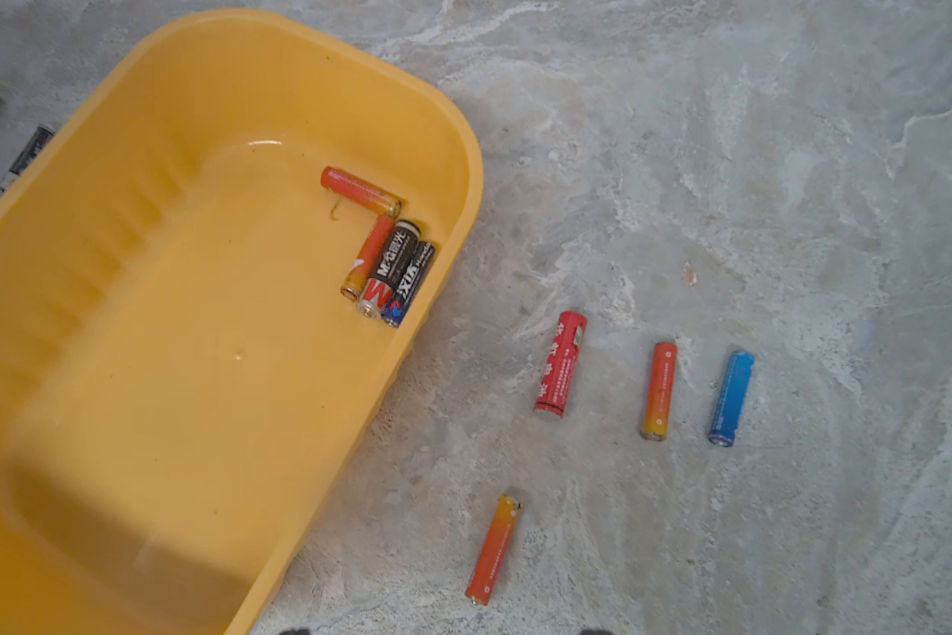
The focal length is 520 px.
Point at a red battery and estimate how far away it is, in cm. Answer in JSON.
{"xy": [560, 362], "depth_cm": 24.2}
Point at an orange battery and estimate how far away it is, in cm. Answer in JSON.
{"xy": [493, 548], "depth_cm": 22.2}
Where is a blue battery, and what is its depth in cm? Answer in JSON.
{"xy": [729, 398], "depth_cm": 24.2}
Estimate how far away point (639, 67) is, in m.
0.31
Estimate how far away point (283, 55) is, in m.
0.24
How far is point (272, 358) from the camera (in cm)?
25.4
